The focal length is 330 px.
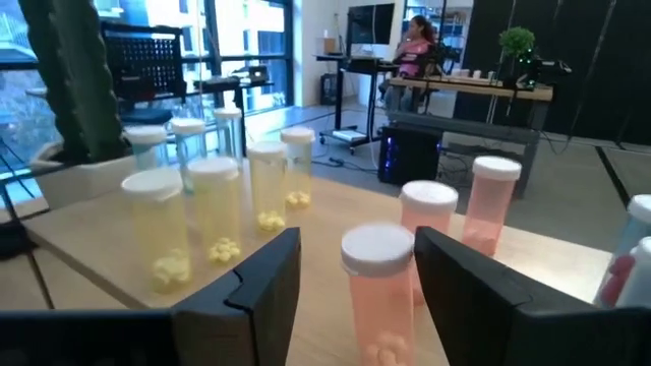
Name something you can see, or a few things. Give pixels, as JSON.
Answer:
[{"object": "pink bottle", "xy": [378, 290]}]

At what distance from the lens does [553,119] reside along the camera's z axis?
335.0cm

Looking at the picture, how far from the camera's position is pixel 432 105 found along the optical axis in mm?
2913

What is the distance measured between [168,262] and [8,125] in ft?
11.133

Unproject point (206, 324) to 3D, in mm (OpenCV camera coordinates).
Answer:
(-16, 18, 42)

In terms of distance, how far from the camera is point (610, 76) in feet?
9.779

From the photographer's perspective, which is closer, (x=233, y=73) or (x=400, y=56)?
(x=400, y=56)

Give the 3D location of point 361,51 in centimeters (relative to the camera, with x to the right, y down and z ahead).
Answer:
(26.6, -118.9, 297.7)

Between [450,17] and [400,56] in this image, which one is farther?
[450,17]

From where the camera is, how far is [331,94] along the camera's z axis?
16.319ft

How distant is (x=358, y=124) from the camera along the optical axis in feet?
13.295

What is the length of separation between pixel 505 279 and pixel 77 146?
1.532ft

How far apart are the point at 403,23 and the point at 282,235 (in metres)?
3.375

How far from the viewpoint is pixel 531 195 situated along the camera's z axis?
269.3 centimetres

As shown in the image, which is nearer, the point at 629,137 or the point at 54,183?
the point at 54,183

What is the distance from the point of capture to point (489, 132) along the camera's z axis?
254.6cm

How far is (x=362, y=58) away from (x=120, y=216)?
2810 millimetres

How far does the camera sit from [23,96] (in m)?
2.588
